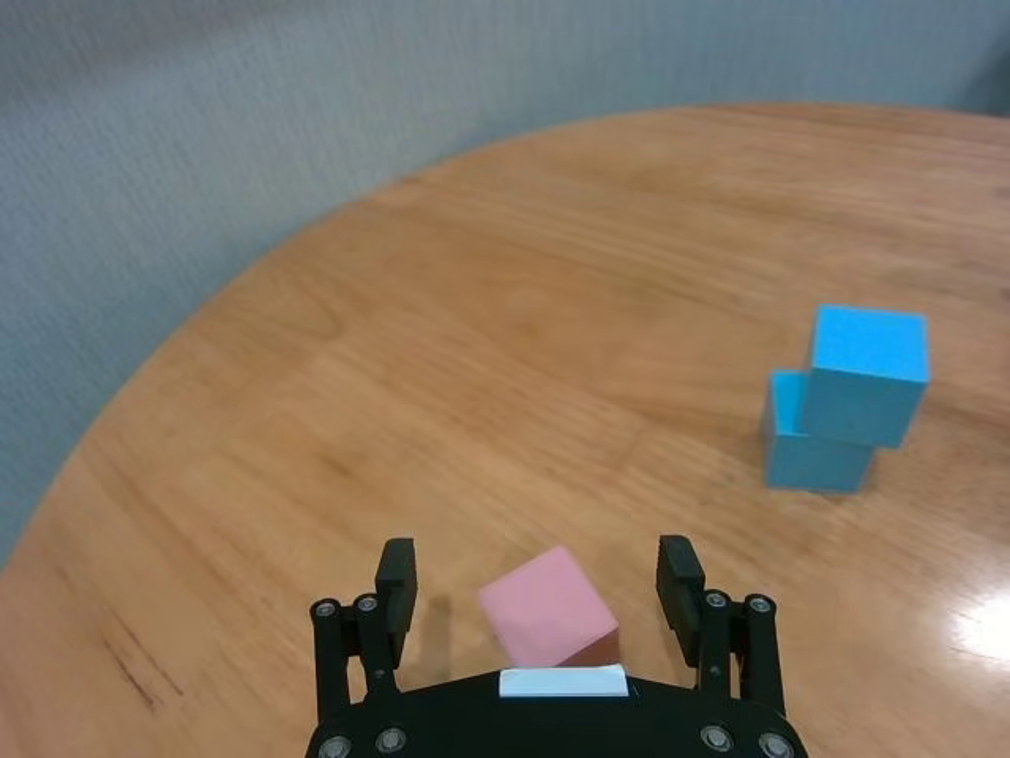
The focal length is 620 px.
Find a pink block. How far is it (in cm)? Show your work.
Pixel: (548, 608)
Edge pixels: (506, 649), (601, 596)
Apparent size = √((601 − 506)² + (649 − 596)²) = 109 px
True size ≈ 3.0 cm
Depth = focal length × true size ÷ apparent size = 620 × 3.0 ÷ 109 = 17.1 cm
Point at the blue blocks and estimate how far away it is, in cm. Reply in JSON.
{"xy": [846, 397], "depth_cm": 18.3}
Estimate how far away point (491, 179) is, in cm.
41.9
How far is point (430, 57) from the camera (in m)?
0.413
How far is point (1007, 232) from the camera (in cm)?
29.4
